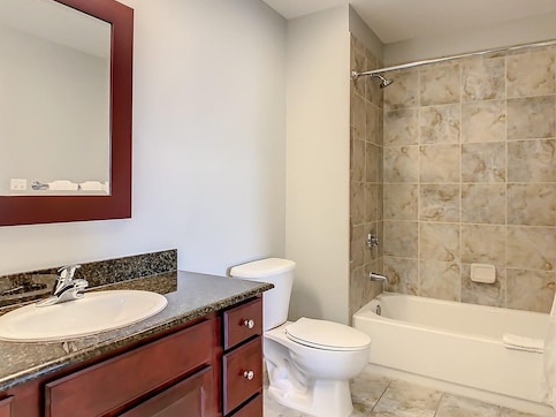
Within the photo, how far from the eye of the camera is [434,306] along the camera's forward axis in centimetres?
308

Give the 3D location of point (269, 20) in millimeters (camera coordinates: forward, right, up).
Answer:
(2623, -57, 1265)

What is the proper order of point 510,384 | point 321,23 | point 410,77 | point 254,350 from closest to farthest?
point 254,350
point 510,384
point 321,23
point 410,77

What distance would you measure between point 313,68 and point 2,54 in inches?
75.8

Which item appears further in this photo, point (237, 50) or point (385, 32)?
point (385, 32)

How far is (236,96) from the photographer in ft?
7.55

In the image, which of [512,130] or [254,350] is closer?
[254,350]

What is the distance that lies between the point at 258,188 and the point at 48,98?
1363 millimetres

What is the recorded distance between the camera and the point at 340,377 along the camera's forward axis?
2.04 meters

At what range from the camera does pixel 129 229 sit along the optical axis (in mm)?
1657

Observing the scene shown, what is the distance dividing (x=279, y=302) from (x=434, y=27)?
234 cm

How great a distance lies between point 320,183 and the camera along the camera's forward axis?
270cm

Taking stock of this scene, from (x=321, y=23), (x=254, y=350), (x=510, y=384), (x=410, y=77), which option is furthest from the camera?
(x=410, y=77)

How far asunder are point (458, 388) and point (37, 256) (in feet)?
7.89

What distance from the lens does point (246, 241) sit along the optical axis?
2409 millimetres

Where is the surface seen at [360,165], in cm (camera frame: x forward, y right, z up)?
(280, 59, 31)

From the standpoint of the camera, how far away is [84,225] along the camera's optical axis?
1488 millimetres

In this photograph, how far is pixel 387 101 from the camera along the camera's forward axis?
10.7ft

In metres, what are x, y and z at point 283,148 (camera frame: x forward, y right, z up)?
(2.80, 0.04, 0.43)

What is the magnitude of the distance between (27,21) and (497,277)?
125 inches

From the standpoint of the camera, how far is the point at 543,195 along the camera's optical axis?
109 inches

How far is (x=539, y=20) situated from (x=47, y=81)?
3.11m
